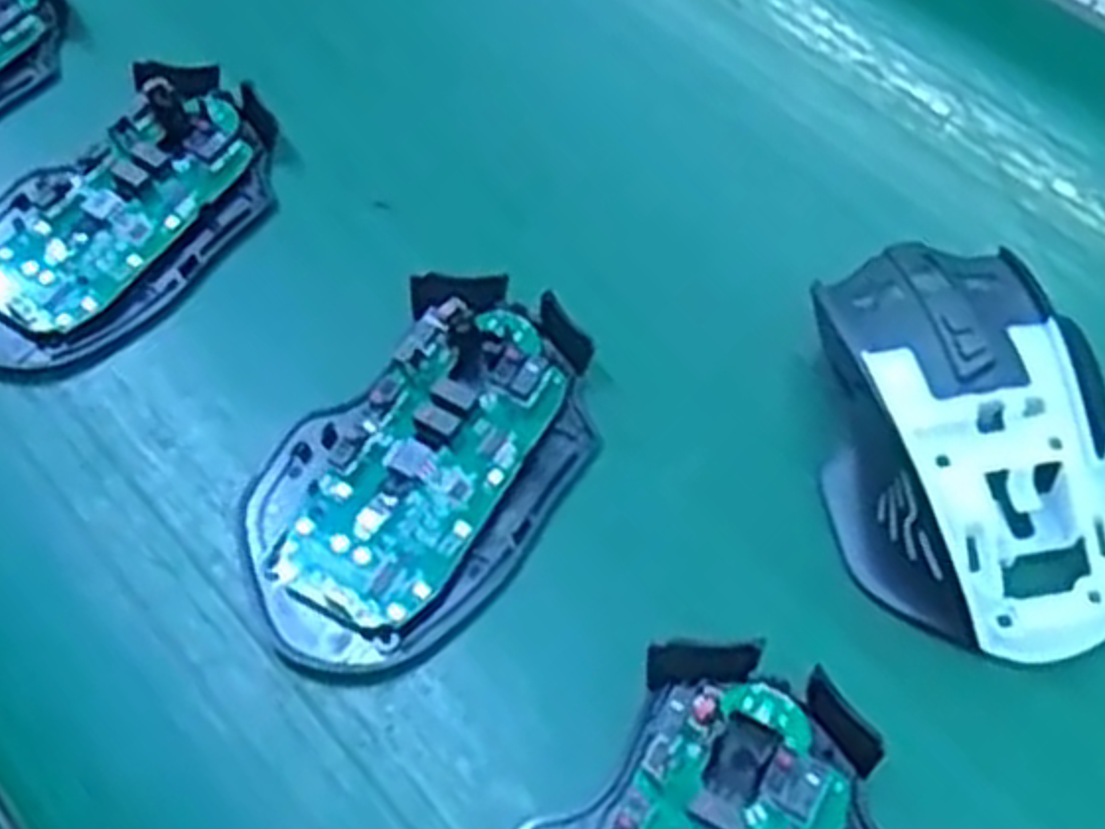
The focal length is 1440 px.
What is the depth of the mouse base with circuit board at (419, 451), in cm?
39.0
